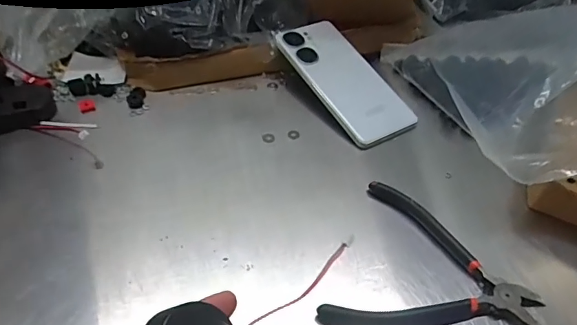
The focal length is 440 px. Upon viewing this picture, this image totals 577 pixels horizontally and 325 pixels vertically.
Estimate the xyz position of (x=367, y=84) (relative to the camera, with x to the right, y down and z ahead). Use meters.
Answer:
(0.080, -0.079, 0.452)

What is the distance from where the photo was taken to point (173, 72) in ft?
1.495

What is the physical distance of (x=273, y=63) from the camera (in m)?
0.474

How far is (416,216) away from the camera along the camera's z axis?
0.350 metres

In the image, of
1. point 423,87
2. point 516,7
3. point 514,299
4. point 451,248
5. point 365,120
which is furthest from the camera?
point 516,7

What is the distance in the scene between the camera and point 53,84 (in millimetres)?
449

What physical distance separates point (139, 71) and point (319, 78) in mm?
182

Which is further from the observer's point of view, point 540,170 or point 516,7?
point 516,7

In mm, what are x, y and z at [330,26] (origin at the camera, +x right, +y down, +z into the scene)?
(48, -153, 501)

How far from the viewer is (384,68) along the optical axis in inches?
20.33

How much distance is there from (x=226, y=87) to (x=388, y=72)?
0.187 m

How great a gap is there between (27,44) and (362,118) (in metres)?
0.339

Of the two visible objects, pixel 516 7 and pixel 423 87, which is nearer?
pixel 423 87

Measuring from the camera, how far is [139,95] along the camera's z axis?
0.443m

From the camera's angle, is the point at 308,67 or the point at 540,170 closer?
the point at 540,170

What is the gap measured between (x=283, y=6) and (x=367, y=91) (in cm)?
14.5

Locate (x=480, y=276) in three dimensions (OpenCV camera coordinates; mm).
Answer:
(134, 80, 310)

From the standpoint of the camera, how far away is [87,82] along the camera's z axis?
1.455 feet

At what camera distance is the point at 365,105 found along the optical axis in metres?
0.436

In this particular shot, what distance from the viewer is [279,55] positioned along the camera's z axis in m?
0.478

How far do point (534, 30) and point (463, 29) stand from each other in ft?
0.218

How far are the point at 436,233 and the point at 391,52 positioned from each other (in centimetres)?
25.7

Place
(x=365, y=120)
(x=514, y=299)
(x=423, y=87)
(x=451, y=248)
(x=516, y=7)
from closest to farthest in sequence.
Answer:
(x=514, y=299) → (x=451, y=248) → (x=365, y=120) → (x=423, y=87) → (x=516, y=7)
